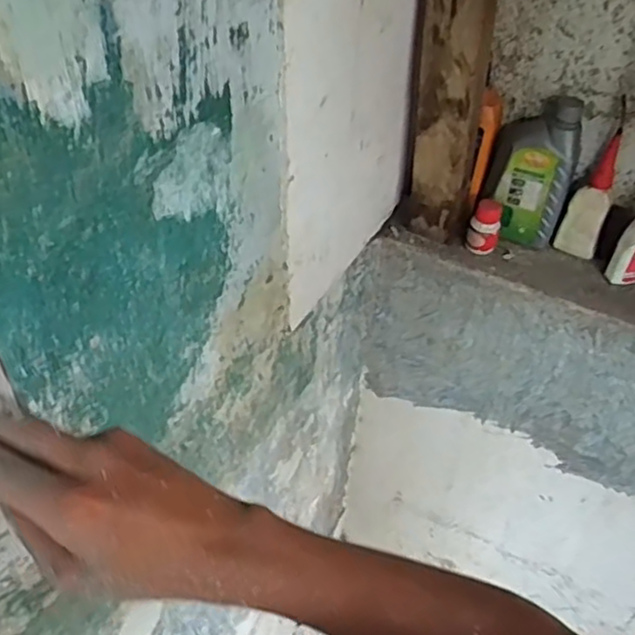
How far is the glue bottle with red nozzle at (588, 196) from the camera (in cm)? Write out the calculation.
Edge pixels: (624, 95), (568, 254)
True span ≈ 22.5 cm
Apparent span = √((624 − 568)² + (254 − 95)²) = 169 px
Focal length ≈ 680 px
Depth = focal length × true span ÷ apparent span = 680 × 22.5 ÷ 169 = 90.5 cm
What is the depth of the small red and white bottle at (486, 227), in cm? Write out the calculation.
Edge pixels: (490, 198), (478, 255)
True span ≈ 8.1 cm
Apparent span = √((490 − 478)² + (255 − 198)²) = 58 px
Depth = focal length × true span ÷ apparent span = 680 × 8.1 ÷ 58 = 95.0 cm
